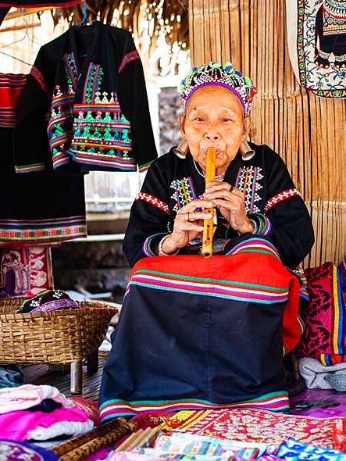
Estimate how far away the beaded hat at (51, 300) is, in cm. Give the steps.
Edge pixels: (15, 311), (78, 305)
True span ≈ 28.9 cm
Span in the image = sqrt((78 - 15)^2 + (311 - 305)^2) = 63 px
Focal length ≈ 610 px
Depth = focal length * true span / span in the image = 610 * 28.9 / 63 = 279.8 cm
